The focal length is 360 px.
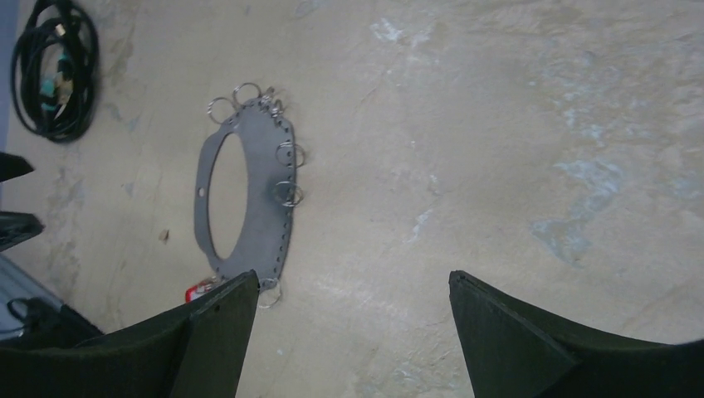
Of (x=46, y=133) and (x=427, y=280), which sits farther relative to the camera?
(x=46, y=133)

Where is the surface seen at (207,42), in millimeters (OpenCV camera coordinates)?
(-141, -150, 334)

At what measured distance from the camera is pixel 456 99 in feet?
0.744

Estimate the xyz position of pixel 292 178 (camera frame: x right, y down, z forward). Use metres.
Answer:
(-0.052, -0.019, 0.286)

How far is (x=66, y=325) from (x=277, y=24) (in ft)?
1.495

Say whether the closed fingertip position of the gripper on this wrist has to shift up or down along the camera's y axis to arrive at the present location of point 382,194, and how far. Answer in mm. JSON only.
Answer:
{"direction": "up", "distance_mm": 42}

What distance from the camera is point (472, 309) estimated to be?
0.117 metres

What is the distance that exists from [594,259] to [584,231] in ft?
0.052

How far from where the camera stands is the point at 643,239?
18.2 centimetres

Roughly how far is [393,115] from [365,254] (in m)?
0.099

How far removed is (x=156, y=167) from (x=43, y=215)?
0.264 metres

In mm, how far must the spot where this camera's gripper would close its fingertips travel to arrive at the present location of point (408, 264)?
103

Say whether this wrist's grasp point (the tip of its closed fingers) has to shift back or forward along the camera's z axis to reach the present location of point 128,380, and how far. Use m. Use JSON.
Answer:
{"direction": "back", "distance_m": 0.082}

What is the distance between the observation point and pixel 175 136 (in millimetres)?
357

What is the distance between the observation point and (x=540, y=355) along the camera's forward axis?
0.241 feet

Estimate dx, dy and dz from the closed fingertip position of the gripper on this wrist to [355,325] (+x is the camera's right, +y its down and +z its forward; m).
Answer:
(0.000, 0.053, 0.116)

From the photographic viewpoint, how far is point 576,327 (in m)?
0.082

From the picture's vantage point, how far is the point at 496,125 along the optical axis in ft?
0.707

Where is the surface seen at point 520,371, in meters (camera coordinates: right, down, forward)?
(0.037, 0.039, 0.082)

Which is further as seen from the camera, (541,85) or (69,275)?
(69,275)

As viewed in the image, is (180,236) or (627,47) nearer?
(627,47)

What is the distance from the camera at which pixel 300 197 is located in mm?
284

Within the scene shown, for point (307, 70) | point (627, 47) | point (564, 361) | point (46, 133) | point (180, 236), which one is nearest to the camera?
point (564, 361)

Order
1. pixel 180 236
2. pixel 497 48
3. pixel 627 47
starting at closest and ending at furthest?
pixel 627 47 → pixel 497 48 → pixel 180 236

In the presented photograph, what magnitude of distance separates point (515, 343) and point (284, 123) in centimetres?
24.8

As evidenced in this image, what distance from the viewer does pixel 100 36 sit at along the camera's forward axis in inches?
16.64

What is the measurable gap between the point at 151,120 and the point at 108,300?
22.0 cm
